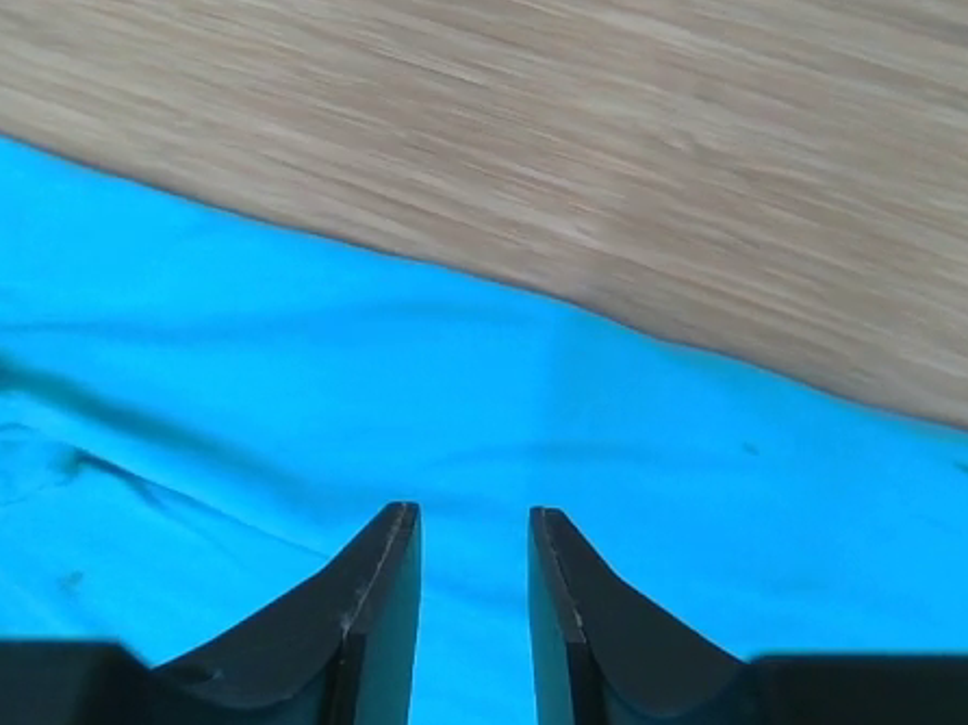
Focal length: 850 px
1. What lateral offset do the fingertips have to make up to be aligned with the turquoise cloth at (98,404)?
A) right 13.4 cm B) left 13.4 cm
B)
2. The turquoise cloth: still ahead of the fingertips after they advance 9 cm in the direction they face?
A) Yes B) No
A)
